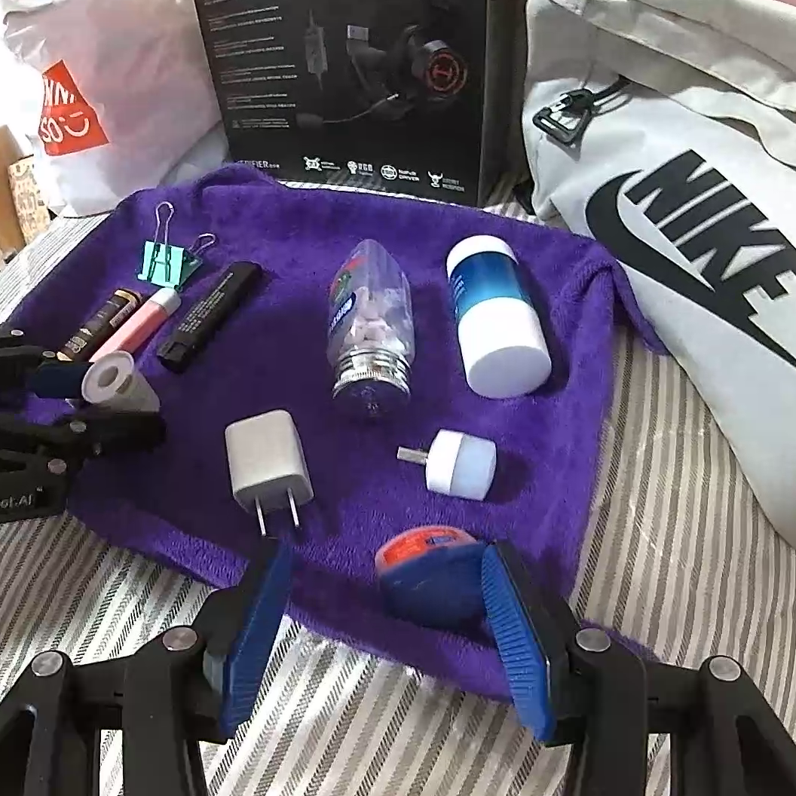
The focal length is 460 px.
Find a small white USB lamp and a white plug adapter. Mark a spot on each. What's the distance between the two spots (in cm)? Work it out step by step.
Small white USB lamp: pixel (458, 463), depth ≈ 15.9 cm
White plug adapter: pixel (267, 466), depth ≈ 15.8 cm
Difference across the image ≈ 6.6 cm
Depth difference = 15.9 − 15.8 = 0.1 cm
Total distance = √(difference across the image² + depth difference²) = √(6.6² + 0.1²) = 6.6 cm
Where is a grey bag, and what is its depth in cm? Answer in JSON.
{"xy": [753, 258], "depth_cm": 12.7}
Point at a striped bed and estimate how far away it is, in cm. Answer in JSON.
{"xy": [376, 787], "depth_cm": 12.3}
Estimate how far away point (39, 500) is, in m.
0.118
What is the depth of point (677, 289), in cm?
16.7
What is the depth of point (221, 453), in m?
0.193
